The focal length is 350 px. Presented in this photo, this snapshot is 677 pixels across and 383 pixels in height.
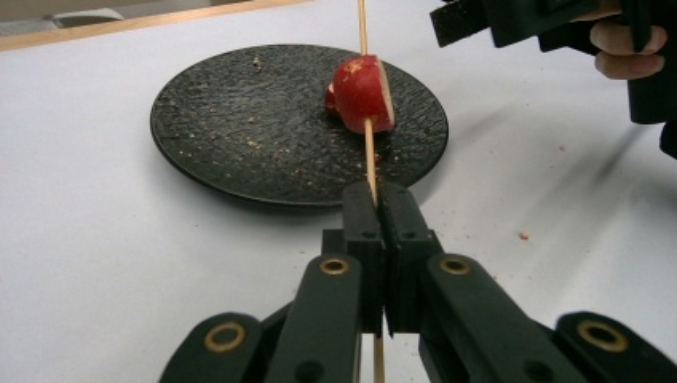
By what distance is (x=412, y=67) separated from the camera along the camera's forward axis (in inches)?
14.60

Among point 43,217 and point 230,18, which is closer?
point 43,217

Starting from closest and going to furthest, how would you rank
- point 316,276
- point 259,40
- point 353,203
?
point 316,276
point 353,203
point 259,40

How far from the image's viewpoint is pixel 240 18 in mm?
422

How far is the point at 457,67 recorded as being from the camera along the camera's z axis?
37.9 centimetres

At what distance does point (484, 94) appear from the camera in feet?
1.12

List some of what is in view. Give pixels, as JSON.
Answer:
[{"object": "thin wooden skewer", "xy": [368, 150]}]

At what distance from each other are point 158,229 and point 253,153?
7.3cm

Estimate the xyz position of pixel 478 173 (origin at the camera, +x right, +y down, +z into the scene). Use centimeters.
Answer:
(10.2, -1.4, 25.3)

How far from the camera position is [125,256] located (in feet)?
0.58

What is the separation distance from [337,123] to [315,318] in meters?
0.22

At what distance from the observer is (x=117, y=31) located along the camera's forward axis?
0.38m

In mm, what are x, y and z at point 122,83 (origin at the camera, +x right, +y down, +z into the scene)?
(-185, -92, 294)

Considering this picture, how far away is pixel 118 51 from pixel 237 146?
0.21 meters

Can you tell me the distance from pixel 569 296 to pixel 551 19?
0.14 m

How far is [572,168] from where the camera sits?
0.873ft

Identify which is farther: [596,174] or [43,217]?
[596,174]

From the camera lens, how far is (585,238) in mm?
215
